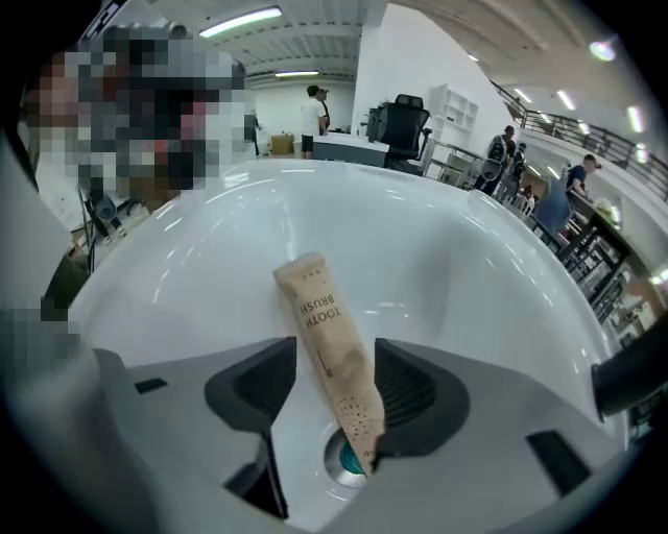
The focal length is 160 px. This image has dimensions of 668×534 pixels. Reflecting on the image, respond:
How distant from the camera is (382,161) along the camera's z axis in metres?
0.75

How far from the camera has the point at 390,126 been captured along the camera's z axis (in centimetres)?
154.3

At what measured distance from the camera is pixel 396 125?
151.6cm

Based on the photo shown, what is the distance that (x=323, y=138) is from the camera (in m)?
0.71

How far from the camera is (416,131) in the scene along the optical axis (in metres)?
1.47

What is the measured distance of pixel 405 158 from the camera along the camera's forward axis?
144.2 centimetres

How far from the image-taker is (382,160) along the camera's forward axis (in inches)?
29.26

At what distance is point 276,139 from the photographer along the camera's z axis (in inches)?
138.87
